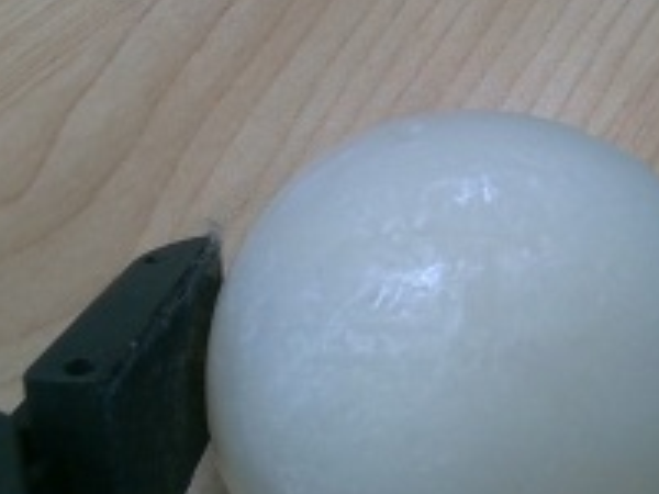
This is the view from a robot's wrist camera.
In the real scene, the point at column 149, row 143 and the white ball at column 486, row 377 are separated by nine centimetres, point to point.
From the viewpoint of this photo, the point at column 281, row 21 is fourteen centimetres away.
Between the point at column 324, row 485 and the point at column 499, row 87, the one closer to the camera is the point at column 324, row 485.
Between the white ball at column 486, row 377 and the point at column 149, row 143, the one that lies farther from the camera is the point at column 149, row 143.
The picture puts the point at column 153, row 103 at a depth of thirteen centimetres.
In the depth comparison of the point at column 265, row 377 and the point at column 18, row 294, the closer one is the point at column 265, row 377.
The point at column 281, row 21 and the point at column 153, row 103 sit about three centimetres from each other.
The vector from the point at column 265, row 377 to the point at column 18, row 294 has a length of seven centimetres.
